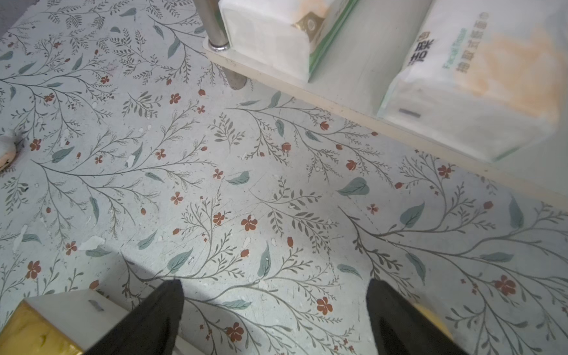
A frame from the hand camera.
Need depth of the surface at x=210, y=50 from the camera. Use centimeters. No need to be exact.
Close to 23 centimeters.

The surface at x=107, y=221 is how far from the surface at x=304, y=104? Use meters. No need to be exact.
0.28 meters or so.

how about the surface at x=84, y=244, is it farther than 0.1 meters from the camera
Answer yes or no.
yes

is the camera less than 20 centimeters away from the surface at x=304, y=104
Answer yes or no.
no

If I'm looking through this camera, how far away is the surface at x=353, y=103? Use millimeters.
About 201 millimeters.

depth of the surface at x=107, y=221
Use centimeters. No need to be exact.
25 centimeters.

